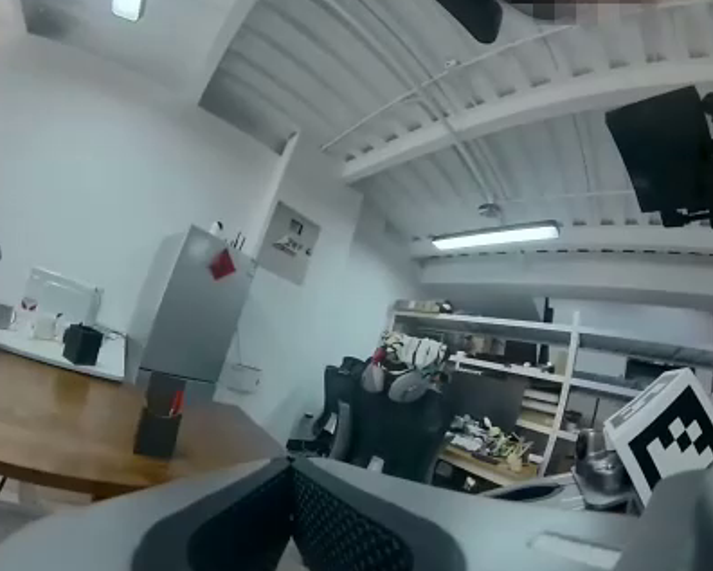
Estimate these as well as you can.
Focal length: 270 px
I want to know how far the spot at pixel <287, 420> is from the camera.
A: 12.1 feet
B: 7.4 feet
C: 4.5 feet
B
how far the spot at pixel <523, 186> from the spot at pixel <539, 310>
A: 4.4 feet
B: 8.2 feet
B
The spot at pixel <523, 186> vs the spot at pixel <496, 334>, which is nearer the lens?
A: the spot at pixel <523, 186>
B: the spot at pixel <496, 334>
A
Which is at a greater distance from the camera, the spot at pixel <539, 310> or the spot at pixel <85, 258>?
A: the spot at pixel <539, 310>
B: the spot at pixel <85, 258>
A
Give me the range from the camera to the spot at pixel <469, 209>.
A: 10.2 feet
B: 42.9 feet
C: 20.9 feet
A
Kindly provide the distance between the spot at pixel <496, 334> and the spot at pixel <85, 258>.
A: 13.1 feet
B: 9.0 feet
A
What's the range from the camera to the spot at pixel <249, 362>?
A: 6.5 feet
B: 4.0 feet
A
